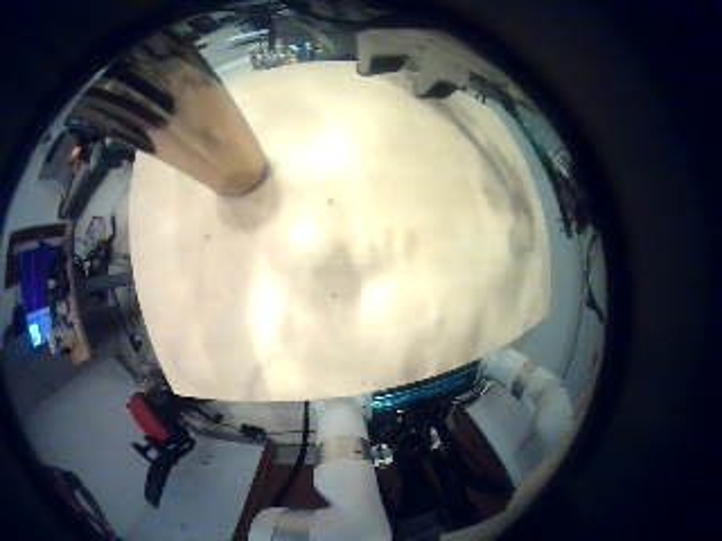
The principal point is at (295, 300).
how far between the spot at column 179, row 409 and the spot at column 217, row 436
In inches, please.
24.7 inches
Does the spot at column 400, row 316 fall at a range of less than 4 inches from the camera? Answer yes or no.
no
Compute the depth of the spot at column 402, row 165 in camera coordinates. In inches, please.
7.3 inches
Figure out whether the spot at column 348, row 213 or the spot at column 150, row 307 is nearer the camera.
the spot at column 348, row 213
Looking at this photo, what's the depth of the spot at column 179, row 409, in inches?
42.0 inches
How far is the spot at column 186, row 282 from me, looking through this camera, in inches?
10.5 inches
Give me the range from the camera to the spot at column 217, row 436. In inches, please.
53.9 inches
